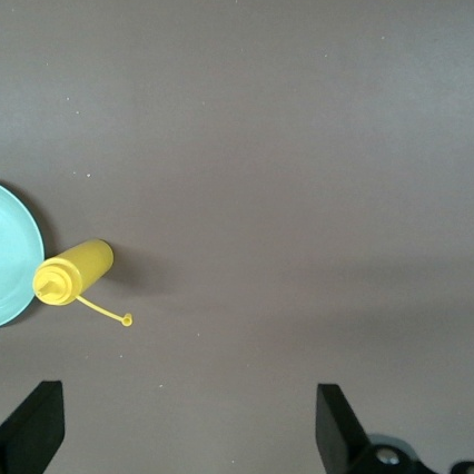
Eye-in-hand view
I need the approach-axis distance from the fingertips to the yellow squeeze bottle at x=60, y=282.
24.1 cm.
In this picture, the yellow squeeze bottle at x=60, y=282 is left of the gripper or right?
Left.
